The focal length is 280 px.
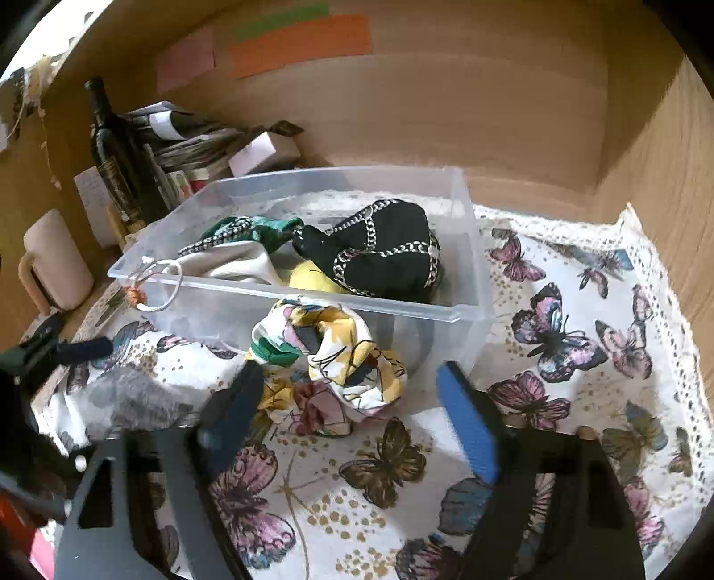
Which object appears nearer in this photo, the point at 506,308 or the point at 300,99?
the point at 506,308

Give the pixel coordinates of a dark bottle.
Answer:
(116, 155)

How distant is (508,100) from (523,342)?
0.29 m

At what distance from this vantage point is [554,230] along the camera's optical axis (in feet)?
0.76

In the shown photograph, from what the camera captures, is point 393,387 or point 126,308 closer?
point 393,387

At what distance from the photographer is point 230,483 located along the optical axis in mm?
115

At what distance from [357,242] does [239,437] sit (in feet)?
0.50

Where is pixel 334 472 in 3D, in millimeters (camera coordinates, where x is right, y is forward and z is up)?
(-8, 120, -90)

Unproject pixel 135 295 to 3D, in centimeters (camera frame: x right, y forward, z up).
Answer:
(-11.3, 11.4, 0.0)

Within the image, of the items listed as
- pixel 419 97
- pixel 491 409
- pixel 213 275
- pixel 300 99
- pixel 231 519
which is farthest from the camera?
pixel 300 99

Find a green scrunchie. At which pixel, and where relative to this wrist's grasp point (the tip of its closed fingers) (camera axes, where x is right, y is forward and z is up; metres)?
(263, 228), offset (-0.070, 0.080, 0.091)

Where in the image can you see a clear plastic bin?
[463,250]

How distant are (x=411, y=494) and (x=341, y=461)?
4.0cm

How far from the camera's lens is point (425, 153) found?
318 mm

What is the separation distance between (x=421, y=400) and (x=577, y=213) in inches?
14.57

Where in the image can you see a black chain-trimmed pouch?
(379, 253)

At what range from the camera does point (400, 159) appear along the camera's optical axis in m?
0.33

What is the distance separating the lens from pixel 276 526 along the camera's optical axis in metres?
0.10

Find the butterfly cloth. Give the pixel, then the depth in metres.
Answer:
(579, 357), 0.138 metres

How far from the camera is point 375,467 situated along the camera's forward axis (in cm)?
12.1

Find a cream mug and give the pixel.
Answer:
(53, 263)

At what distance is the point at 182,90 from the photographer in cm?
30.5

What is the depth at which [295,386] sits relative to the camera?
131 mm
